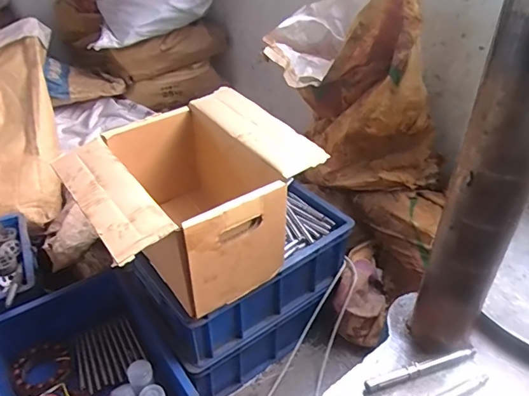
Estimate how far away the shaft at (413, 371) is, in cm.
48.7
